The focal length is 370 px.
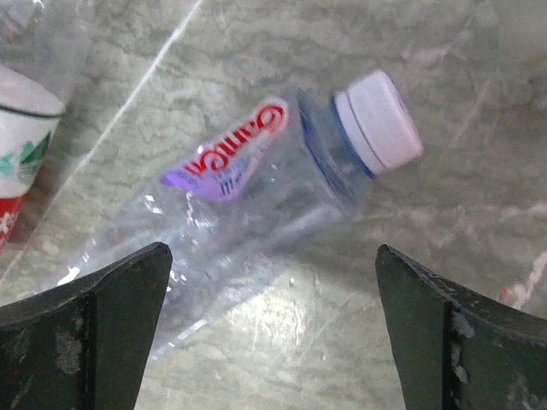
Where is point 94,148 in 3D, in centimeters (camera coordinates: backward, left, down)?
(-18.8, 9.0, -2.9)

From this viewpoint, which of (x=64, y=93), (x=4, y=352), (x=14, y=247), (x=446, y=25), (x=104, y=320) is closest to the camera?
(x=4, y=352)

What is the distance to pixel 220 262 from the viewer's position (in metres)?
0.181

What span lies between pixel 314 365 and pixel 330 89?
0.130m

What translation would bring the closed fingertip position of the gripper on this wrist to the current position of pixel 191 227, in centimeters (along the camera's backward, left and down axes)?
(-3.2, 3.9, -0.7)

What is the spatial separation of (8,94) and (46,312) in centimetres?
10.7

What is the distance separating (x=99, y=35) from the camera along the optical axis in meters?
0.178

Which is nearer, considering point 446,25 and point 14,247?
point 446,25

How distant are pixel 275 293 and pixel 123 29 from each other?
0.144 metres

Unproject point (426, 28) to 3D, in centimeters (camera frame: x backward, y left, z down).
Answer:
(-14.6, -6.2, -7.1)

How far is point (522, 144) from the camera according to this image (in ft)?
0.471

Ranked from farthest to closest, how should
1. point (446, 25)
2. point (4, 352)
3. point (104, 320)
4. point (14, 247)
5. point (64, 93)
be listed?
point (14, 247) → point (64, 93) → point (446, 25) → point (104, 320) → point (4, 352)

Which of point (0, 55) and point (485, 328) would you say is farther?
point (0, 55)

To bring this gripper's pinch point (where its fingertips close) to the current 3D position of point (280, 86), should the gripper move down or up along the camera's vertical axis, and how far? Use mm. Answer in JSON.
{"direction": "up", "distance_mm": 70}

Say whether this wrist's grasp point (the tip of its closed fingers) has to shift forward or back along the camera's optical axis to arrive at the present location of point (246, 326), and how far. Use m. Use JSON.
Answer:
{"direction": "forward", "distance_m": 0.034}

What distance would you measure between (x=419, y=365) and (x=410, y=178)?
81 millimetres

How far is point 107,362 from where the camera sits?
9.9 cm

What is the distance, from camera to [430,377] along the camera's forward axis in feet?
0.298

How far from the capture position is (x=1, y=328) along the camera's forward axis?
6.6cm

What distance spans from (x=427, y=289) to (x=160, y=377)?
0.163 m

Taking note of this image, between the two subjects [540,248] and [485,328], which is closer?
[485,328]

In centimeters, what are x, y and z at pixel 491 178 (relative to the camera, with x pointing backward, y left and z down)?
(-14.8, -9.0, -1.1)

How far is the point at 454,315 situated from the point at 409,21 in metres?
0.121

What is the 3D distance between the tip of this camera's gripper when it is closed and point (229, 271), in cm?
4.0

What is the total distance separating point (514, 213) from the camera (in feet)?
0.486

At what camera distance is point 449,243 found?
0.511ft

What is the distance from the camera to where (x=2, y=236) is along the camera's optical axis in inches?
6.89
